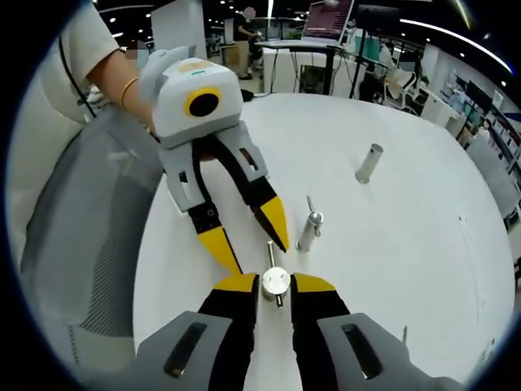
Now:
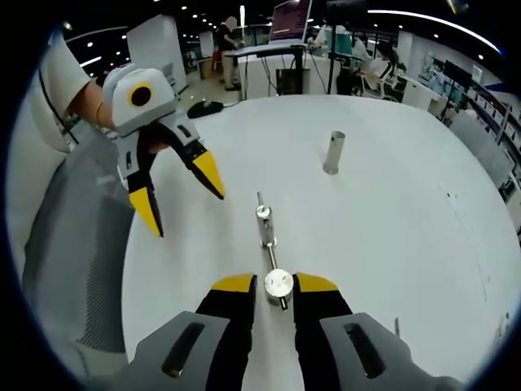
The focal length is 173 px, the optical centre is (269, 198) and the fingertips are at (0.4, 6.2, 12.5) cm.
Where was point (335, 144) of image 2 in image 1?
[372, 156]
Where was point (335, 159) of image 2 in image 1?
[369, 170]
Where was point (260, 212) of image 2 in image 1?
[314, 218]
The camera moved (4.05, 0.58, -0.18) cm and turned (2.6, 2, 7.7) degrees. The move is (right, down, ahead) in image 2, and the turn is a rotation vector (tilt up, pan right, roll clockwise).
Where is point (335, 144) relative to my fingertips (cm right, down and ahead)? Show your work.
Match in image 1: (372, 156)
Lens distortion: too large to triangulate
Depth: about 21.3 cm
Right of the camera: about 8.9 cm
Down from the camera: about -7.3 cm
From the fingertips = (right, down, depth) - fingertips = (8.9, -7.3, 21.3) - (0.4, 6.2, 12.5) = (8.5, -13.5, 8.8) cm
Between the fingers? no
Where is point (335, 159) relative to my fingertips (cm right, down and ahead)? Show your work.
Match in image 1: (369, 170)
Lens distortion: too large to triangulate
Depth: about 23.2 cm
Right of the camera: about 9.6 cm
Down from the camera: about -5.7 cm
From the fingertips = (right, down, depth) - fingertips = (9.6, -5.7, 23.2) - (0.4, 6.2, 12.5) = (9.2, -11.9, 10.7) cm
Between the fingers? no
